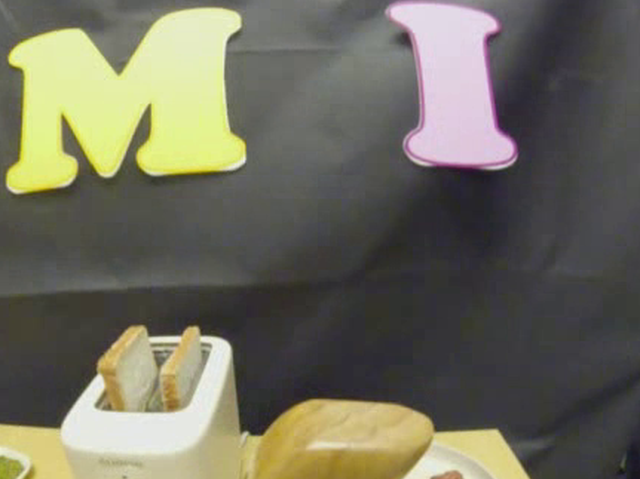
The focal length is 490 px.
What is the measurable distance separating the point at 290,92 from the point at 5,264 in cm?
50.6

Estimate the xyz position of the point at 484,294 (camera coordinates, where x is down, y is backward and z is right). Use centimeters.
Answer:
(8.1, -68.2, 24.8)

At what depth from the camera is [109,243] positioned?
63.1 cm

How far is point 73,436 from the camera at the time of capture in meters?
0.297

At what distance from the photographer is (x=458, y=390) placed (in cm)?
69.1

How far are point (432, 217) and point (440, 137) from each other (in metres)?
0.134

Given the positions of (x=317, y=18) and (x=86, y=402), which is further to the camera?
(x=317, y=18)

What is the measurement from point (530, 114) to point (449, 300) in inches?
14.12

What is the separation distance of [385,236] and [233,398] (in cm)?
33.4

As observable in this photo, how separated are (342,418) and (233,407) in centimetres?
40.7

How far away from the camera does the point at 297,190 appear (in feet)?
2.137

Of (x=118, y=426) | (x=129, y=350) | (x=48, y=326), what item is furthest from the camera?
(x=48, y=326)

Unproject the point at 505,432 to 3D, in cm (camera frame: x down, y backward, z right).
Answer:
(34.7, -70.5, 33.0)

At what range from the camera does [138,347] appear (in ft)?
1.386

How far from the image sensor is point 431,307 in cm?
67.7

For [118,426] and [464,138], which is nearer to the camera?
[118,426]

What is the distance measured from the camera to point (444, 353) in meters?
0.685

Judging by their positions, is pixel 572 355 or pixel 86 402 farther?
pixel 572 355

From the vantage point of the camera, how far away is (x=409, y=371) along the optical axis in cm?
68.3

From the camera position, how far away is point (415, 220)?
664 mm

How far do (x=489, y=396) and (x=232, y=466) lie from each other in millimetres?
459

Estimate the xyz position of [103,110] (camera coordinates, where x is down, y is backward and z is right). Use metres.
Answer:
(-0.235, -0.626, -0.300)

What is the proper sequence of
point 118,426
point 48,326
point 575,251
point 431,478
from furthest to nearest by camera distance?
point 575,251 > point 48,326 > point 431,478 > point 118,426
